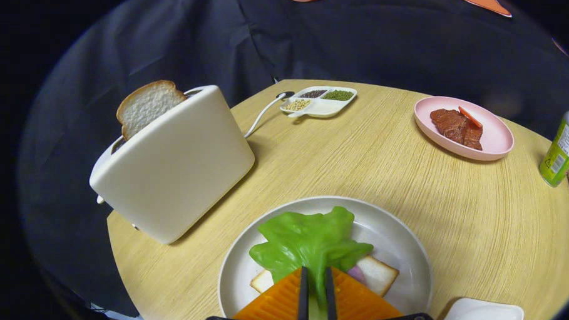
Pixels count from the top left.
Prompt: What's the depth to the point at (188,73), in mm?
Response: 818

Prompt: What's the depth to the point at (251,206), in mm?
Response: 276

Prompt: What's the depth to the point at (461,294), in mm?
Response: 95

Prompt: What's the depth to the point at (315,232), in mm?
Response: 158

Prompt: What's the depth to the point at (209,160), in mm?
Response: 258

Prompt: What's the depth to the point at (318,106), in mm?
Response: 435

